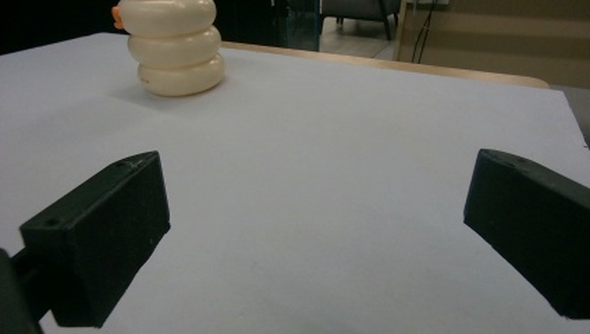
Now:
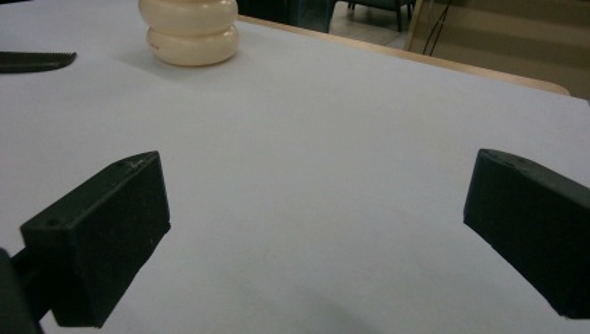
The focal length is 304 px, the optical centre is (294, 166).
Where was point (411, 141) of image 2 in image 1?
[395, 148]
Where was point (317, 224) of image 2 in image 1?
[306, 237]
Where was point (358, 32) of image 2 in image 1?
[348, 45]
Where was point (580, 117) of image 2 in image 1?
[560, 109]
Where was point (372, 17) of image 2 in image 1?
[360, 29]
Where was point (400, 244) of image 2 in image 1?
[386, 249]
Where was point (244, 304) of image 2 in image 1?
[237, 321]
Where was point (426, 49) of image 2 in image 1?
[415, 55]
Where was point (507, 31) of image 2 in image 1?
[491, 30]
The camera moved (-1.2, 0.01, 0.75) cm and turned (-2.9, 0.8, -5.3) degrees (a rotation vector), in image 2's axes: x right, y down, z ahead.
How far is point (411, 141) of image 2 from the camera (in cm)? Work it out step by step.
Same point in image 1: (395, 148)
Lens distortion: small
Corrected for the turn = (395, 148) rotated by (2.9, -0.8, 5.3) degrees = (393, 142)
Shift in x = 393 - 411 = -18 px
Pixels from centre = 393 - 294 = 99 px
Depth = (focal length × move right - pixels from centre × move ahead) / shift = (304 × (-1.2) - 99 × 0.75) / (-18) = (-364.8 - 74.25) / (-18) = -439.05 / (-18) = 24.4 cm
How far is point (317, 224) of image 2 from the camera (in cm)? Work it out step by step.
Same point in image 1: (306, 237)
Lens distortion: small
Corrected for the turn = (306, 237) rotated by (2.9, -0.8, 5.3) degrees = (296, 222)
Shift in x = 296 - 317 = -21 px
Pixels from centre = 296 - 294 = 2 px
Depth = (focal length × move right - pixels from centre × move ahead) / shift = (304 × (-1.2) - 2 × 0.75) / (-21) = (-364.8 - 1.5) / (-21) = -366.3 / (-21) = 17.4 cm
